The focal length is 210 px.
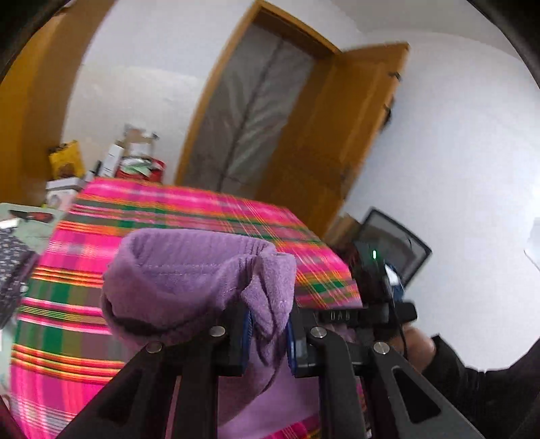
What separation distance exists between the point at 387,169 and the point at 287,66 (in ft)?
4.195

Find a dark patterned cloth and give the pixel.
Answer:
(14, 270)

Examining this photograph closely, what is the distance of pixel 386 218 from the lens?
97.4 centimetres

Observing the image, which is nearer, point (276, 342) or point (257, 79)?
point (276, 342)

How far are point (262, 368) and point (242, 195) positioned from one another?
198.0 cm

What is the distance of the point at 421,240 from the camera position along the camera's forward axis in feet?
2.706

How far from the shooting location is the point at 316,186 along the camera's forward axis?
1248 millimetres

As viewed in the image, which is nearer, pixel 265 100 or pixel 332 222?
pixel 332 222

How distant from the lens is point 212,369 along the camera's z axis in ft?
0.196

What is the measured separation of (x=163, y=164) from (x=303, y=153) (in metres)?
0.987

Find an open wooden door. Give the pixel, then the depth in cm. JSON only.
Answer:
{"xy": [338, 142], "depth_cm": 111.0}

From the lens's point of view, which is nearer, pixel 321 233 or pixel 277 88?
pixel 321 233

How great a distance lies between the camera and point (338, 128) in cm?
111.5

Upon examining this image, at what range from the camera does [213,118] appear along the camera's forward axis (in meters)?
1.434

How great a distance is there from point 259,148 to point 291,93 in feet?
2.031

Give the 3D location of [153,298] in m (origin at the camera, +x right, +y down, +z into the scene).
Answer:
(-0.061, 0.033, 0.095)

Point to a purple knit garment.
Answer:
[189,280]

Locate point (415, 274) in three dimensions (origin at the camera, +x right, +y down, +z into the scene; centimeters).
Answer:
(72.6, 18.4, 81.4)

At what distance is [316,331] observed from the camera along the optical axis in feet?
0.257

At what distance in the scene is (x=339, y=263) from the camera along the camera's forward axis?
61.0 cm
